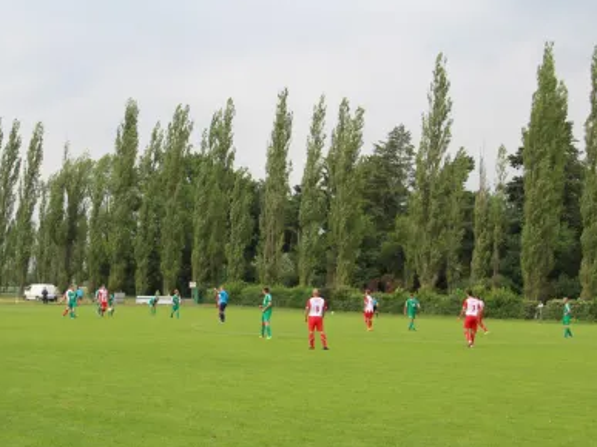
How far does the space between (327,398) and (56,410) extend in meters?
4.13

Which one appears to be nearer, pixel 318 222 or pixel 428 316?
pixel 428 316

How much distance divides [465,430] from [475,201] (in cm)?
6321

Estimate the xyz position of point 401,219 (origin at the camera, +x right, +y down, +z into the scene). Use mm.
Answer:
(9608, -343, 74691)

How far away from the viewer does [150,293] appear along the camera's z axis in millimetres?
78851

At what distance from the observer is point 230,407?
10874mm

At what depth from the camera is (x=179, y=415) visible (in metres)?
10.1

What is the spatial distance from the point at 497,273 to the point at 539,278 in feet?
33.6

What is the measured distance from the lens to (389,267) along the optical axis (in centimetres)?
7961

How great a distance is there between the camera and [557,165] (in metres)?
59.5

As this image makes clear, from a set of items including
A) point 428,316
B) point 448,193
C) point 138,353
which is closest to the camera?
point 138,353

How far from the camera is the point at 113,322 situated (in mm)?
36498

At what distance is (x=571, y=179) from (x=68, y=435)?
69.5 meters

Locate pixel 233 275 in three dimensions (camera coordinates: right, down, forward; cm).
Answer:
(-596, 475, 7284)

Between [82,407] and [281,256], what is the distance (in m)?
62.6

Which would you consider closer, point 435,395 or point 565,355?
point 435,395

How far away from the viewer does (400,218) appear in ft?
249

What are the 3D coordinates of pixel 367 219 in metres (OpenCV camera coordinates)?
(6.85, -0.37, 79.14)

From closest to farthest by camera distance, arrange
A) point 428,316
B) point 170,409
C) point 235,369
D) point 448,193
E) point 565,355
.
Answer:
1. point 170,409
2. point 235,369
3. point 565,355
4. point 428,316
5. point 448,193

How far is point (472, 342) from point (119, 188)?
58024 millimetres

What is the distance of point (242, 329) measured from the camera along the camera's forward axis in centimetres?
3357

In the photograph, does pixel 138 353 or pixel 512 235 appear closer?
pixel 138 353

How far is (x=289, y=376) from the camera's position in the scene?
15.1 meters
